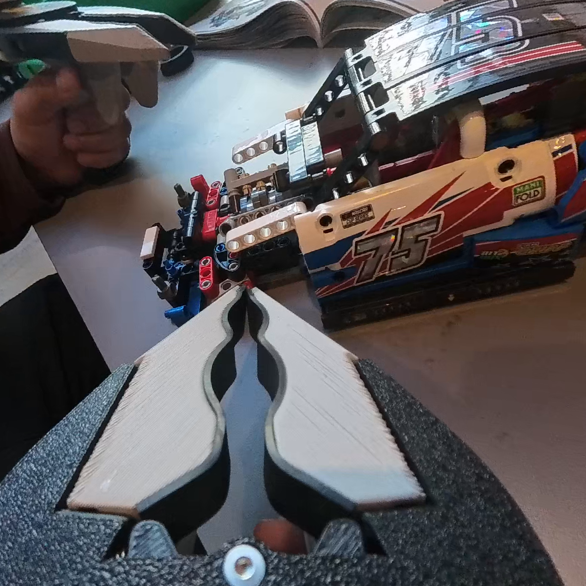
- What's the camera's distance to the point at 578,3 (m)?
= 0.16
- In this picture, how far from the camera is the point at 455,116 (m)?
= 0.14
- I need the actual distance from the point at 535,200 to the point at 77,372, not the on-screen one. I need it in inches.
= 15
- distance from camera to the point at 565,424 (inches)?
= 5
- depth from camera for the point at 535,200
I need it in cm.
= 14
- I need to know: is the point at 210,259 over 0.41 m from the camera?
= No
